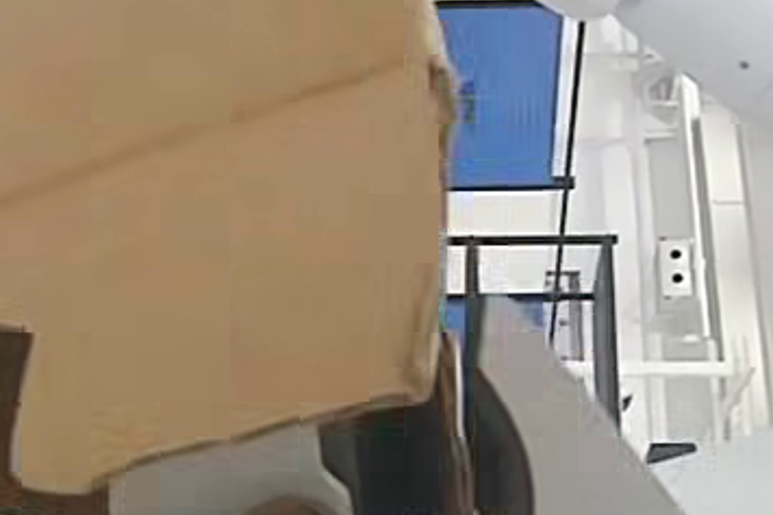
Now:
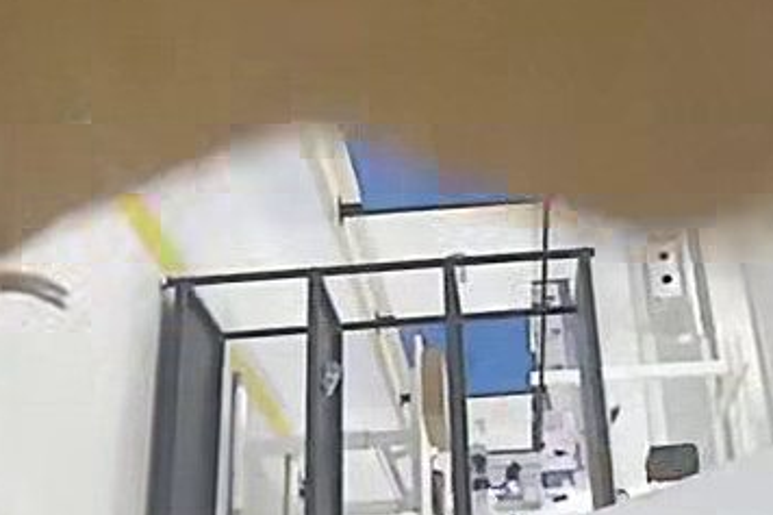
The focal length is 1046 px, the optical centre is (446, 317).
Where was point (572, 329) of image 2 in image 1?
[586, 317]
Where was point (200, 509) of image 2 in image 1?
hidden
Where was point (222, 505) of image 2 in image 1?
hidden
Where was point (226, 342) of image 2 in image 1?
hidden
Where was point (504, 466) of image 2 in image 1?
hidden
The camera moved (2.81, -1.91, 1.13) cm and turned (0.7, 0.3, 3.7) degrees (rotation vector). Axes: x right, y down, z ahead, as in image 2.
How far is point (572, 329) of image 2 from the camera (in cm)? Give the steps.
Same point in image 1: (586, 317)
Lens distortion: small
Without the rotation = (586, 317) rotated by (-0.7, -0.3, -3.7) degrees = (581, 321)
Shift in x = 581 - 572 = 9 px, too small to triangulate
Depth ≈ 309.7 cm
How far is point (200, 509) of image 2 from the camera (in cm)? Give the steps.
Same point in image 1: hidden, so can't triangulate
Depth ≈ 257.3 cm
